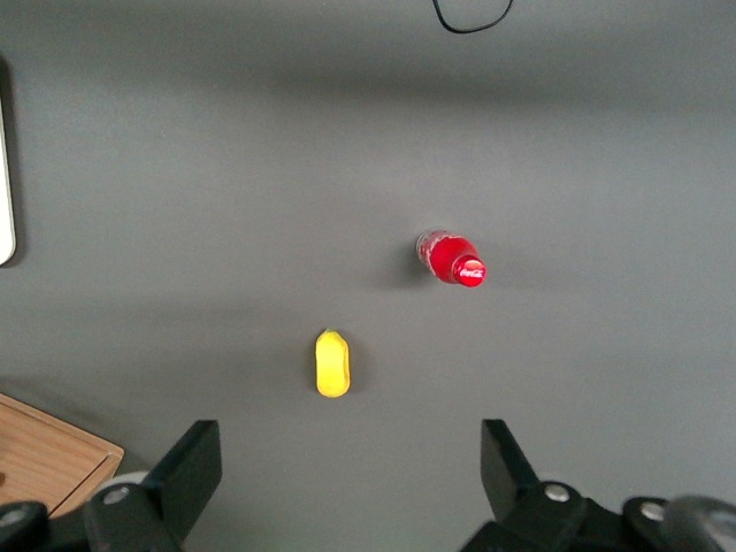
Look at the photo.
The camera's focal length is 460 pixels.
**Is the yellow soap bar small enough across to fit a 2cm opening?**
no

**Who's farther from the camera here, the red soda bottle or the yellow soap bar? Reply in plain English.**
That's the yellow soap bar.

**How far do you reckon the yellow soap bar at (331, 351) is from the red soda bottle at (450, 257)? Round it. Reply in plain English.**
approx 20cm

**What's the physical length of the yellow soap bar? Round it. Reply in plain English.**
8cm, roughly.

